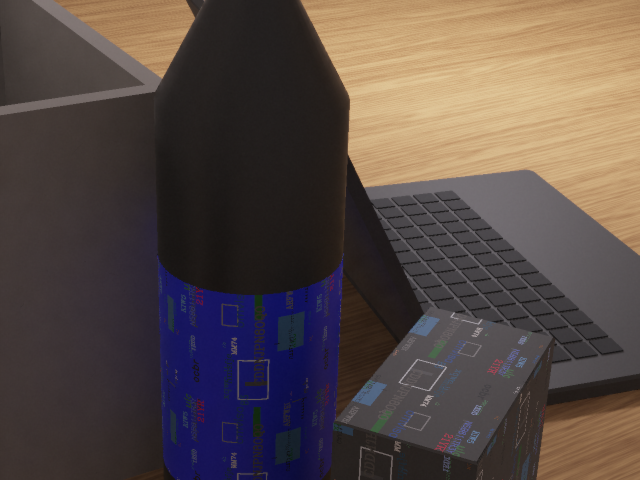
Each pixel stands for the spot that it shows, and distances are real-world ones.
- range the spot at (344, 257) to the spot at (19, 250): 30.6cm.
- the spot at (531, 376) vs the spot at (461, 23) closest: The spot at (531, 376).
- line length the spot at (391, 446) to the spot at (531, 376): 7.7cm.
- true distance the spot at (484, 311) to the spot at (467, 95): 47.9cm.
